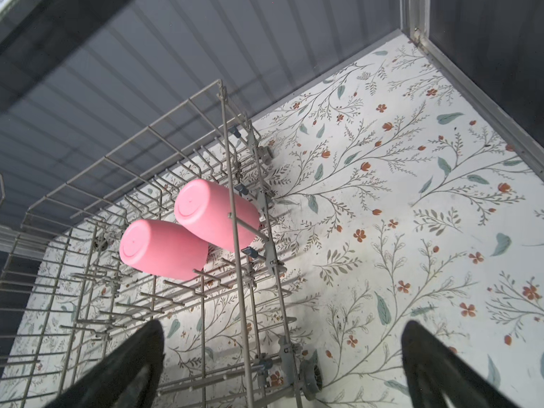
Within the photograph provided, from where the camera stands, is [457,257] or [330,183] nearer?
[457,257]

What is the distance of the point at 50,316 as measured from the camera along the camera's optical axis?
0.64 metres

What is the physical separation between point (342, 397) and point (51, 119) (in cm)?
69.4

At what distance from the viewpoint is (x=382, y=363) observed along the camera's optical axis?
26.9 cm

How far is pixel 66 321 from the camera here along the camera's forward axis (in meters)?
0.60

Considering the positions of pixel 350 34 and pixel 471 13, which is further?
pixel 350 34

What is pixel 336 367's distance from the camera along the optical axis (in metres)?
0.29

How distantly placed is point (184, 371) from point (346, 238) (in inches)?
12.36

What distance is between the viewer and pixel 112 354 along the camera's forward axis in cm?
7.5

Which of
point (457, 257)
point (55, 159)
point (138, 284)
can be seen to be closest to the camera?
point (457, 257)

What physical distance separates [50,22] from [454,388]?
23.70 inches

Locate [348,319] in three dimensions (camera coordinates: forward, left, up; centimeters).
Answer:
(30.2, -9.6, -13.6)

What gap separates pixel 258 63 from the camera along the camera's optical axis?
48.7 cm

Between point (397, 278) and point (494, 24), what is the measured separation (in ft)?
1.09

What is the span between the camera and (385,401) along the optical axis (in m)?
0.26

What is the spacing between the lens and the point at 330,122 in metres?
0.44

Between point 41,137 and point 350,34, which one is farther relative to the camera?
point 41,137

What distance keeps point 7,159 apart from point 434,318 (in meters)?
0.87

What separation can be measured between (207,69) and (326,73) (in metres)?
0.25

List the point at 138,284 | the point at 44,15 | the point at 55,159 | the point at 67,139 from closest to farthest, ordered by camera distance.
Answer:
the point at 44,15 < the point at 138,284 < the point at 67,139 < the point at 55,159

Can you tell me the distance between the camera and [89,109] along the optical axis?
0.51 m

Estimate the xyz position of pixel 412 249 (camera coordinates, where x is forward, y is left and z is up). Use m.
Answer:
(0.296, -0.177, -0.053)

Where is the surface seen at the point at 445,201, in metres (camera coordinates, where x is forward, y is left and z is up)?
(0.297, -0.222, 0.003)
